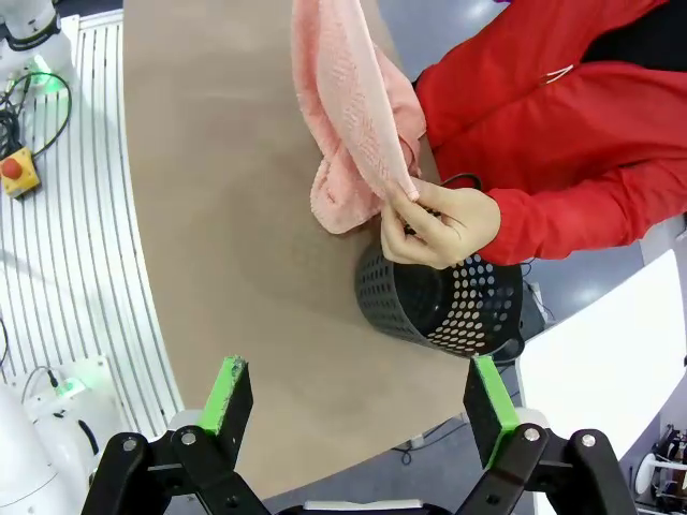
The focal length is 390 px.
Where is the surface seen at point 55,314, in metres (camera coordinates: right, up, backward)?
(-0.566, -0.098, -0.605)

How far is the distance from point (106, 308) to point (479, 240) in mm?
663

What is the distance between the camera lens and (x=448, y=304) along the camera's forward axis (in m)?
0.730

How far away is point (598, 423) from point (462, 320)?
0.718 m

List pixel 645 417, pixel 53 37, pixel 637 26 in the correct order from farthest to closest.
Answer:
1. pixel 645 417
2. pixel 53 37
3. pixel 637 26

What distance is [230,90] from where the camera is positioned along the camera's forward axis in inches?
25.85

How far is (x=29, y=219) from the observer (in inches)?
23.78

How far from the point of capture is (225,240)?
0.620 meters

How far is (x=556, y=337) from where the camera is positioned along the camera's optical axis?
88.6cm

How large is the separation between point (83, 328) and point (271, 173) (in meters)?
0.473

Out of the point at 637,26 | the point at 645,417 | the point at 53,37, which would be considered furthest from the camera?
the point at 645,417

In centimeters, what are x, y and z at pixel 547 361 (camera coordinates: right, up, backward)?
(50.9, -24.2, -86.5)

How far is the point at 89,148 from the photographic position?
0.668 metres

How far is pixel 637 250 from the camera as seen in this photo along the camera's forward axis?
2686mm

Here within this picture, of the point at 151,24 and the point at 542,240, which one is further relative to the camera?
the point at 151,24

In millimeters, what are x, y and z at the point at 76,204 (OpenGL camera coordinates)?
(-543, 122, -648)

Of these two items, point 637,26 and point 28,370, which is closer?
point 637,26

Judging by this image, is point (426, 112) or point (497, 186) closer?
point (497, 186)

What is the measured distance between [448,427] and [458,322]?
1.355 metres

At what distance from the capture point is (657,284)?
116.5 cm

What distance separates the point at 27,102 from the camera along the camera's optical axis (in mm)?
613

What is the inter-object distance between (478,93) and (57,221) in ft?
2.806

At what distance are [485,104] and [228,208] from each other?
0.491 meters
